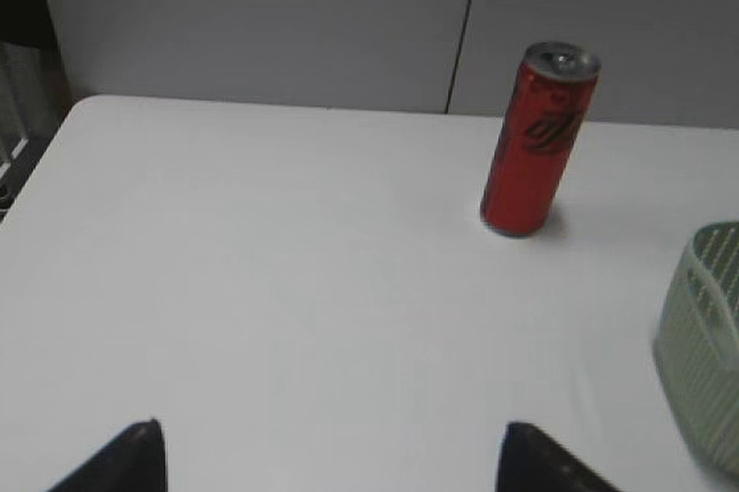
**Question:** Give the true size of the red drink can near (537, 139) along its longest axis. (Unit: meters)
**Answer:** 0.148 meters

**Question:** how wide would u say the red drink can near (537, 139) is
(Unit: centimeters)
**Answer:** 5.3 centimeters

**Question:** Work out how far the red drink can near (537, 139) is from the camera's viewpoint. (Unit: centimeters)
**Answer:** 47.6 centimeters

